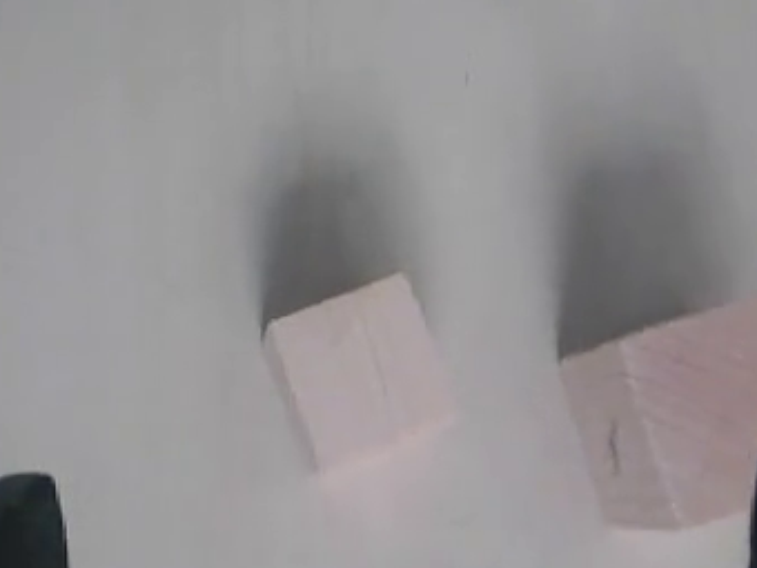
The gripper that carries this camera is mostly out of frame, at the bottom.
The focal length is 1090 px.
In this image, the depth of the wooden cube at (684, 402) is roughly 28 centimeters.
Measured against the claw, the wooden cube at (684, 402) lies right.
